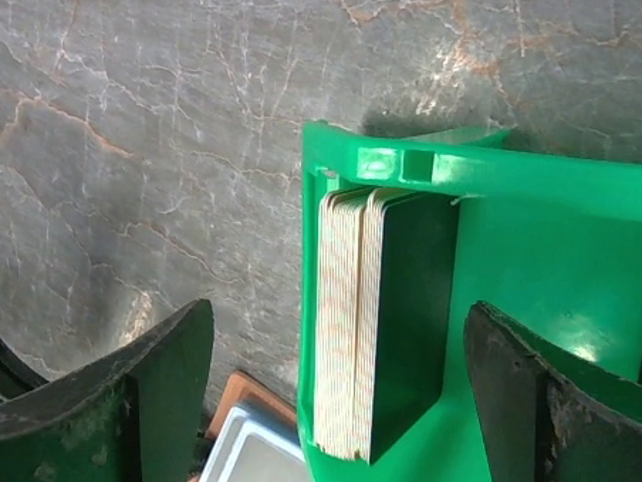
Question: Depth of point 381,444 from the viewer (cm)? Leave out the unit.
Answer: 18.1

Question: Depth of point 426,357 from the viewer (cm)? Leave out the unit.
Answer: 20.0

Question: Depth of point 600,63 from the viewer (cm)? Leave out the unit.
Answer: 16.9

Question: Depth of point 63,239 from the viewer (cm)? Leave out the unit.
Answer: 30.7

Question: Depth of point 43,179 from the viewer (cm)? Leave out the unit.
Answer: 30.3

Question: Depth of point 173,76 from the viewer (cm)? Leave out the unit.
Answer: 24.7

